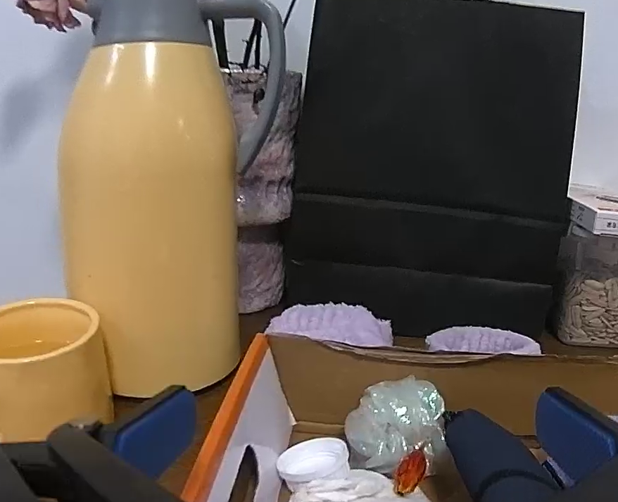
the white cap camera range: 27.0 centimeters
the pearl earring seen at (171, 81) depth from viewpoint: Pearl earring not visible
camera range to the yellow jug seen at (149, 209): 33.5 centimeters
